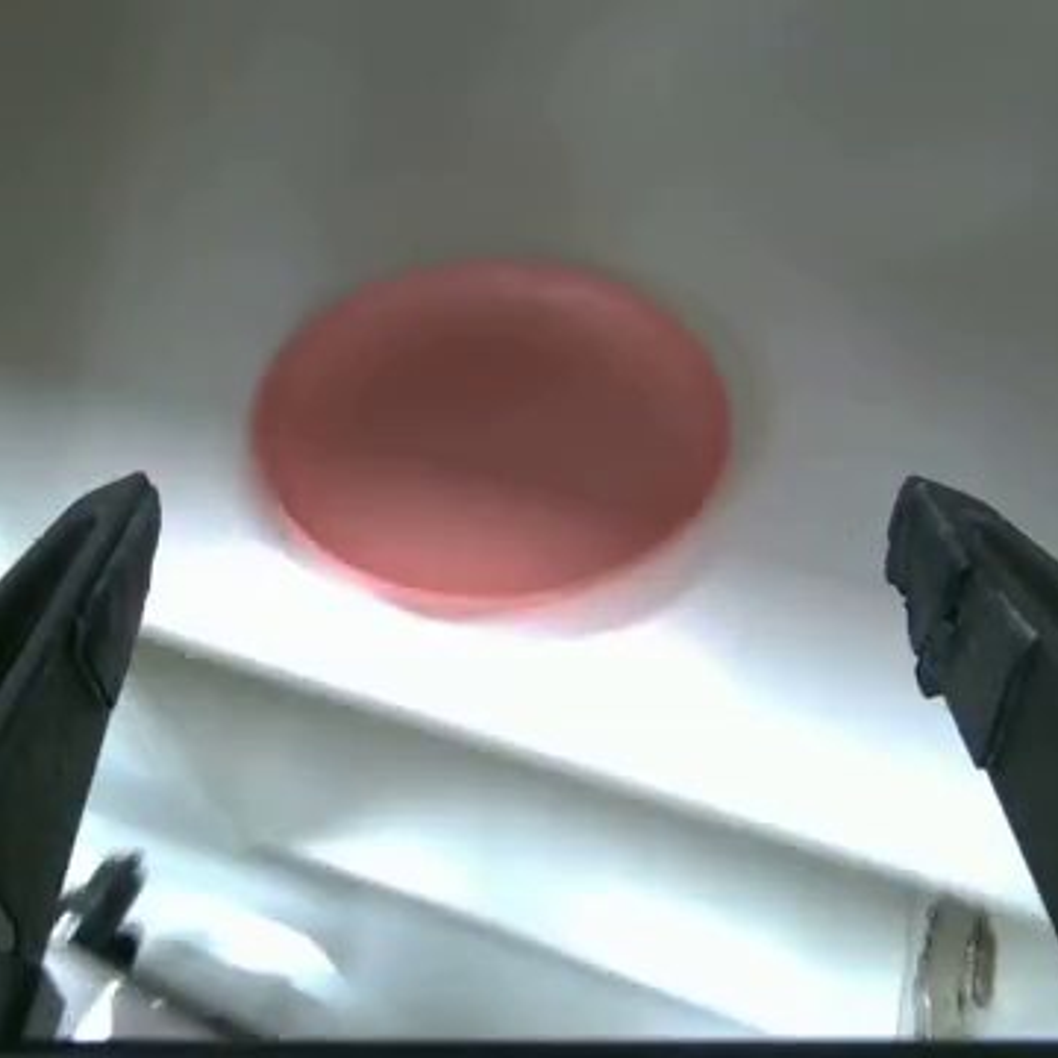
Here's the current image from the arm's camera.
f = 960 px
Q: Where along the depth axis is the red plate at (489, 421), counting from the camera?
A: The depth is 33.5cm.
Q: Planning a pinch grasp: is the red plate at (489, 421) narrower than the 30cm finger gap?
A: Yep.
